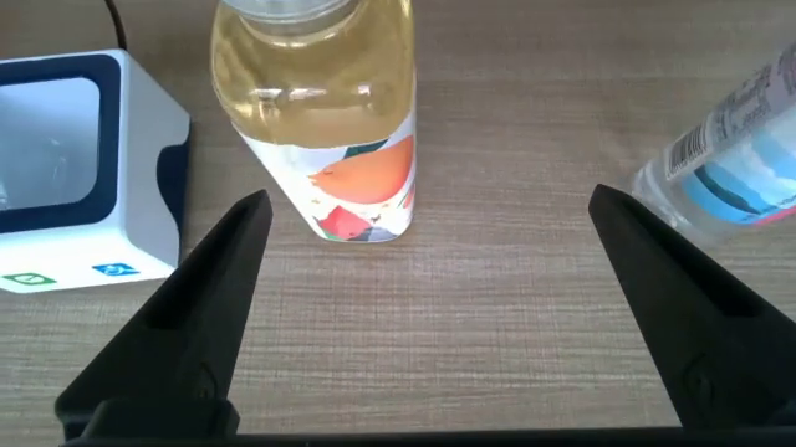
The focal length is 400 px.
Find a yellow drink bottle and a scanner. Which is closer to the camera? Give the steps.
Yellow drink bottle: at (326, 137), depth: about 11.2 cm
Scanner: at (75, 224), depth: about 17.4 cm
Compare the depths: 11.2 < 17.4
Answer: yellow drink bottle
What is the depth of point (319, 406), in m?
0.196
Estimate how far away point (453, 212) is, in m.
0.230
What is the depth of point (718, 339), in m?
0.071
